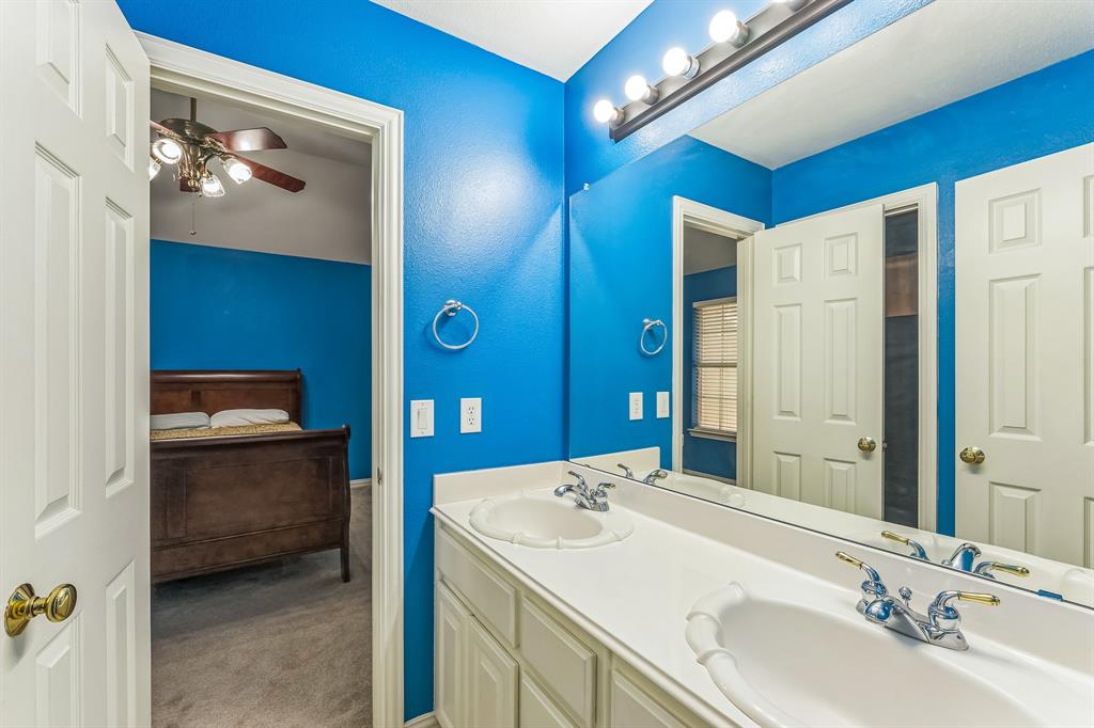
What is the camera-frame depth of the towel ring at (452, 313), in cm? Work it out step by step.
Edges: (455, 299), (455, 351)
Actual span across the view ≈ 17.9 cm
Span in pixels = 351 − 299 = 52 px
Focal length ≈ 460 px
Depth = focal length × actual span ÷ span in pixels = 460 × 17.9 ÷ 52 = 158.3 cm
